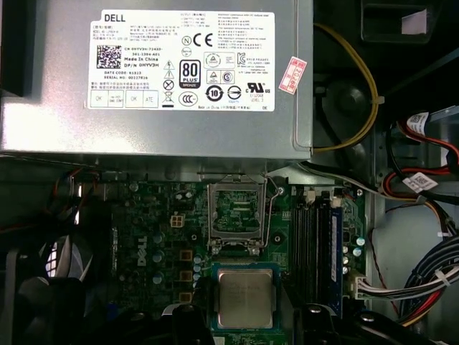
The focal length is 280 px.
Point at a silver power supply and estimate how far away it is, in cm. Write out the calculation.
Pixel: (157, 72)
Edges: (31, 84), (311, 84)
Span in pixels = 311 - 31 = 280 px
True span ≈ 11.7 cm
Depth = focal length × true span / span in pixels = 280 × 11.7 / 280 = 11.7 cm
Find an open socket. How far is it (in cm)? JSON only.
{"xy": [237, 210], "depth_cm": 25.8}
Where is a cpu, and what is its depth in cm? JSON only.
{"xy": [246, 297], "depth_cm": 15.2}
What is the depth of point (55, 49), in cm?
11.7
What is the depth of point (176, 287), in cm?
25.3
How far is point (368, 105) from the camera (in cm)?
27.4
